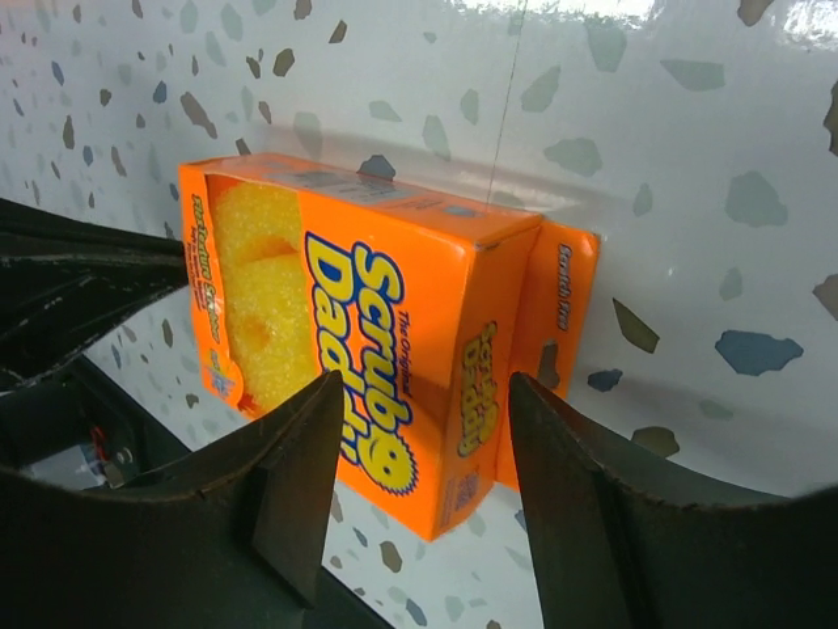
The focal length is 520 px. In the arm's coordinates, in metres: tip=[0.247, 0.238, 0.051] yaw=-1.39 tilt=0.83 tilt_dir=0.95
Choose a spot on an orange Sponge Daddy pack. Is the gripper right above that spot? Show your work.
Orange Sponge Daddy pack: pixel (380, 281)
Where the gripper would land: (424, 384)
Offset right in the picture ≈ -0.015 m
Offset up in the picture ≈ 0.029 m
Picture right, in the arm's axes = (cos(yaw), sin(yaw)) = (cos(-1.39), sin(-1.39)) = (0.180, -0.984)
Picture up, in the arm's axes = (-sin(yaw), cos(yaw)) = (0.984, 0.180)
Move = offset right × picture right + offset up × picture up = -0.015 × (0.180, -0.984) + 0.029 × (0.984, 0.180) = (0.026, 0.020) m
New position = tip + move = (0.247, 0.238) + (0.026, 0.020) = (0.273, 0.258) m
Length of the move = √(0.026² + 0.020²) = 0.033 m
Lined up (within 0.02 m)? 0.033 ≥ 0.02, so no
